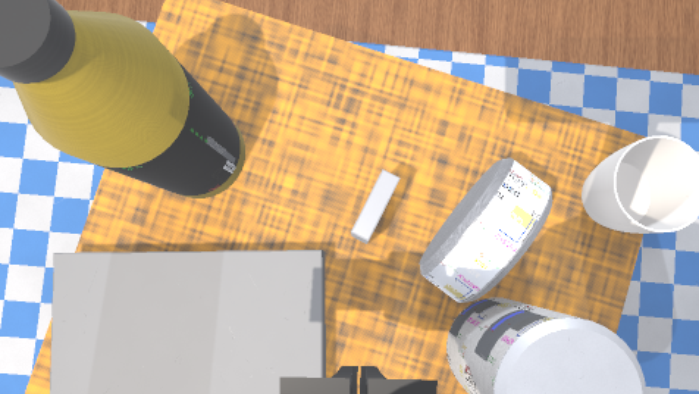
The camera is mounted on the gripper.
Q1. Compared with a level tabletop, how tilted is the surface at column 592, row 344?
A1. Roughly 0 deg

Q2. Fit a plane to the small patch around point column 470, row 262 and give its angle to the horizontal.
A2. Roughly 35 deg

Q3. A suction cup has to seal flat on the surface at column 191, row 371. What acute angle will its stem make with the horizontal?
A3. Roughly 90 deg

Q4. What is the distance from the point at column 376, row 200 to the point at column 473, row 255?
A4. Roughly 63 mm

